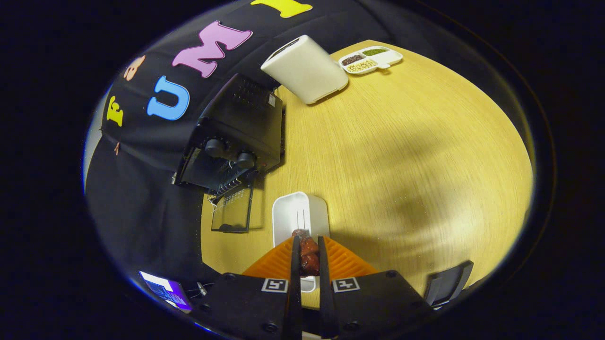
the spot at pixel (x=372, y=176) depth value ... 19.8 cm
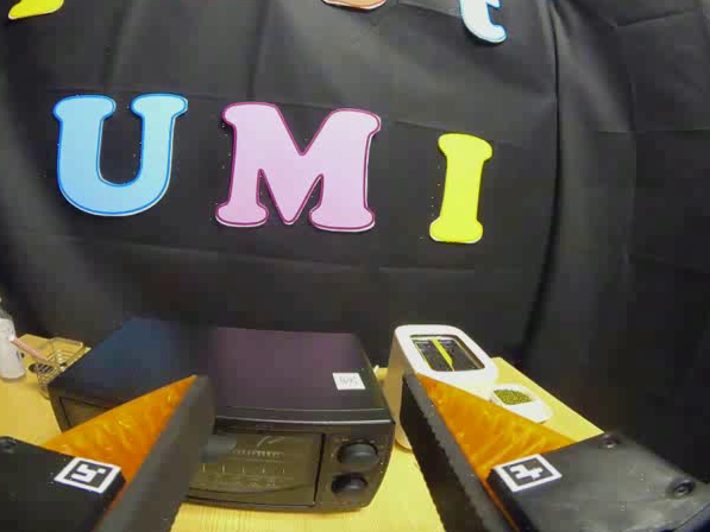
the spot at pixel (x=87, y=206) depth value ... 68.1 cm
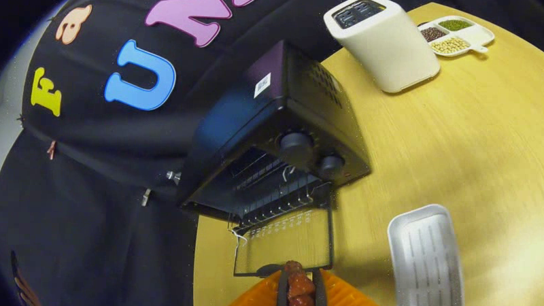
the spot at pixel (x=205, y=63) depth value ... 69.9 cm
